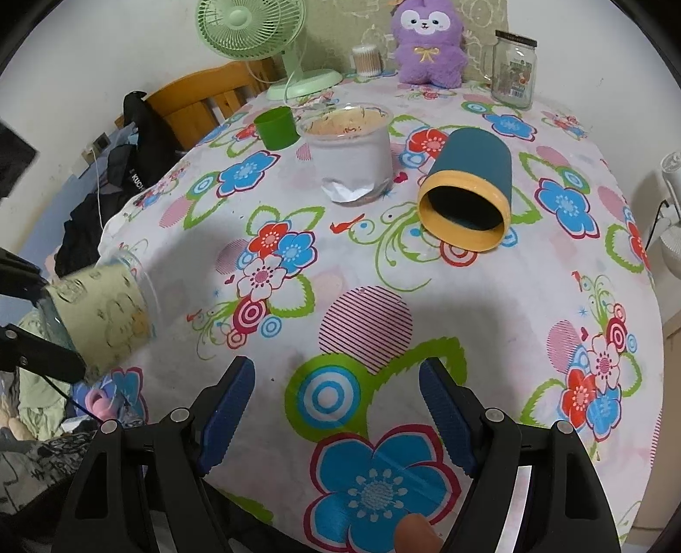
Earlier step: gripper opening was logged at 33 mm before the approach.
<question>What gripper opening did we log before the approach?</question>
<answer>The logged gripper opening was 33 mm.</answer>
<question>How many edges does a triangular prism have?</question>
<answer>A triangular prism has 9 edges.</answer>
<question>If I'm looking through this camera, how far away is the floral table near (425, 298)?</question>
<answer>0.168 m</answer>
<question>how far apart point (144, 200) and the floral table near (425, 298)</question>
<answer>0.453 m</answer>
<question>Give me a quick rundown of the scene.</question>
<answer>A table with a patterned cover fills most of the view, with a few cups and containers on it. A green fan, a purple plush toy and a lidded glass jar stand towards the back. Black gripper parts come in from the bottom and left, and there's a wooden chair with dark items near it at upper left.</answer>
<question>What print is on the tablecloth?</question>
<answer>Colourful flowers, leaves and circles</answer>
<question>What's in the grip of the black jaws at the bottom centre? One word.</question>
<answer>Nothing</answer>
